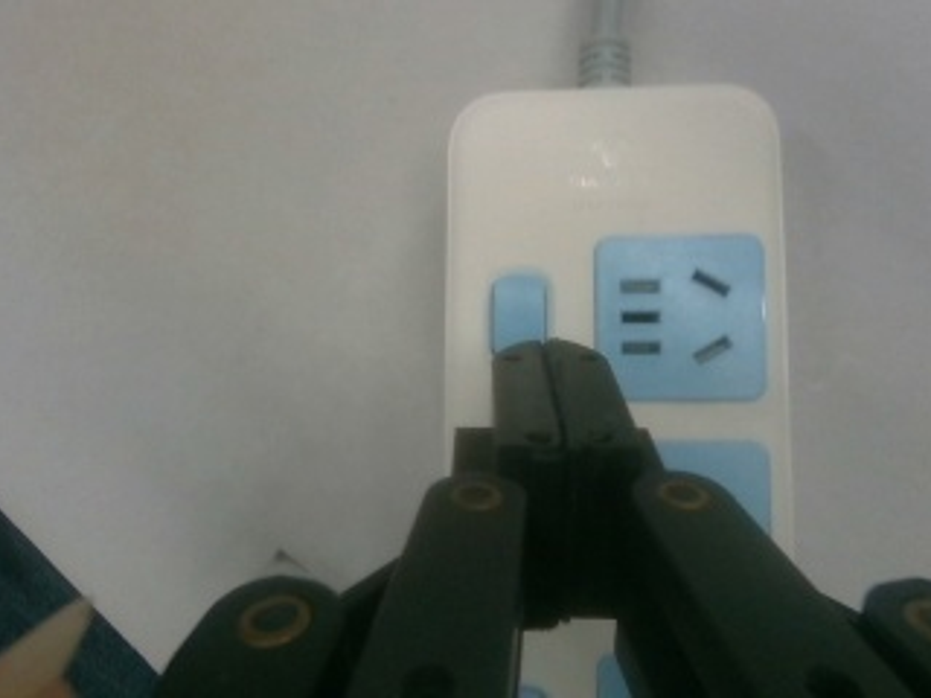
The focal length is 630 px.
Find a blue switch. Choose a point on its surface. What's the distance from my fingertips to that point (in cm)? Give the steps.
Where the fingertips would meet: pixel (537, 385), depth ≈ 11.2 cm
Blue switch: pixel (522, 289), depth ≈ 13.2 cm
Forward = object depth - fingertip depth = 13.2 - 11.2 = 2.0 cm
Right of the fingertips ≈ -0.2 cm
Down from the fingertips ≈ -1.9 cm
Straight-line distance = √(forward² + right² + down²) = √(2.0² + (-0.2)² + (-1.9)²) = 2.8 cm
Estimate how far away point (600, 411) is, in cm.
8.2
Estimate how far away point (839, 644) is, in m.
0.050
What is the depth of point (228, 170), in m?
0.173
